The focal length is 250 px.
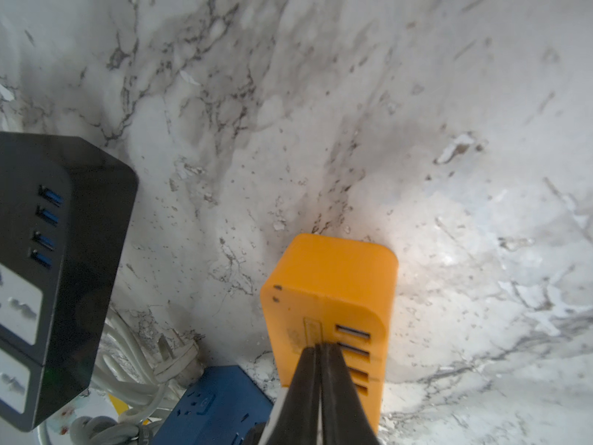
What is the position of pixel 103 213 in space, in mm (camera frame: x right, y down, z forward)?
(-96, -4, 132)

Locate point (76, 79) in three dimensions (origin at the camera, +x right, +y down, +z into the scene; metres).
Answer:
(-0.103, -0.063, 0.125)

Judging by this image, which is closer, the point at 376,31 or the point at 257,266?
the point at 376,31

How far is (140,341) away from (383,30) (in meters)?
0.33

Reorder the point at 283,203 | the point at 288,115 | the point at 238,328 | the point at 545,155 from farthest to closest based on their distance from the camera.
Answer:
the point at 238,328 > the point at 283,203 > the point at 288,115 > the point at 545,155

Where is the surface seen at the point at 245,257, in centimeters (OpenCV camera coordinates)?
(-2.7, 1.8, 13.9)

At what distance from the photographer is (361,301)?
3.14 inches

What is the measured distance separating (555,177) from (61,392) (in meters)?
0.26

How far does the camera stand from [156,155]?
0.13 metres

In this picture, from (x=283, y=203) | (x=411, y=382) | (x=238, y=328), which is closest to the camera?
(x=283, y=203)

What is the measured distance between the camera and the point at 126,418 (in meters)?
0.23

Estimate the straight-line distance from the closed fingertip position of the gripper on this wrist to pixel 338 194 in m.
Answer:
0.06

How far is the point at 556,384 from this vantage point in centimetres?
9.7

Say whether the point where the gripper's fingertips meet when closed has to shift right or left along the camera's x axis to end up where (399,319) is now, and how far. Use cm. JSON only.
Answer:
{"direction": "right", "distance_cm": 4.1}

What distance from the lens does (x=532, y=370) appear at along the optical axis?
0.10 m

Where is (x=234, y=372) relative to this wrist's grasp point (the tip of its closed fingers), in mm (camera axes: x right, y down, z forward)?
(-57, 64, 113)

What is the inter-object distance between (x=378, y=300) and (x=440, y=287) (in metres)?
0.04

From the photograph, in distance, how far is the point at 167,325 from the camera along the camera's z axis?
8.93 inches

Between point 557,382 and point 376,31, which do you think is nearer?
point 376,31

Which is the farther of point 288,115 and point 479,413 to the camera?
point 479,413

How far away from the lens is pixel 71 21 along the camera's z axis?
0.11 m

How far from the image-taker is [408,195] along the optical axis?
85mm

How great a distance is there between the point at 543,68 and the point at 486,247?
5.1 cm

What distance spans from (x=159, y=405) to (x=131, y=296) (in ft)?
0.35

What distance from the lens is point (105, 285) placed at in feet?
0.51

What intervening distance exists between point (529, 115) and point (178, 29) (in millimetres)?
114

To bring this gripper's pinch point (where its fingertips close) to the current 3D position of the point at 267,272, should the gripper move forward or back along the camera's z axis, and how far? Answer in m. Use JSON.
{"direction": "forward", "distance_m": 0.042}
